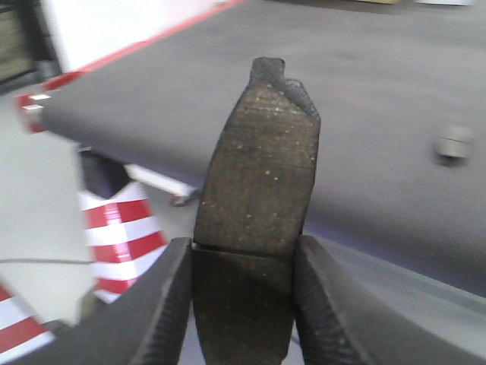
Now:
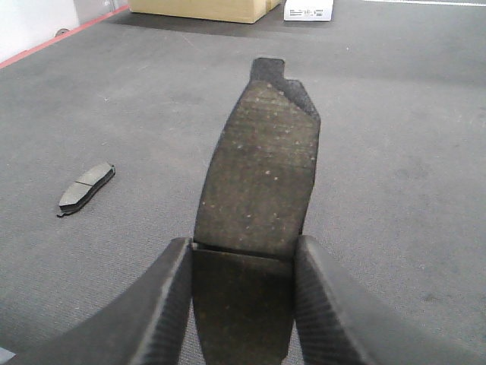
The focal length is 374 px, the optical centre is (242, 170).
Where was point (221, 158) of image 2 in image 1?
moved
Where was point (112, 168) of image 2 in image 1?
hidden
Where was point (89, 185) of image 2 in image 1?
hidden
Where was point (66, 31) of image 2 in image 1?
[224, 4]
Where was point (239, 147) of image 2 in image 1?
moved
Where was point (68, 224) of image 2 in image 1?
hidden
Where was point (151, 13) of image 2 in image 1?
out of view
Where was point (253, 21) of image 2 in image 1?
[392, 2]
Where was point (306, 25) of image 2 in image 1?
[442, 8]
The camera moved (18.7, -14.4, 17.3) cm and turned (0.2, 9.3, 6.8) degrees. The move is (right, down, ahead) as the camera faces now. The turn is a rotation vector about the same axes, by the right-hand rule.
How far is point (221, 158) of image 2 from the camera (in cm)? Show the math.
In image 1: it moved, so can't triangulate
Depth ≈ 11.8 cm
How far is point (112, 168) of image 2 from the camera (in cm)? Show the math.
In image 1: hidden, so can't triangulate
Depth ≈ 57.4 cm
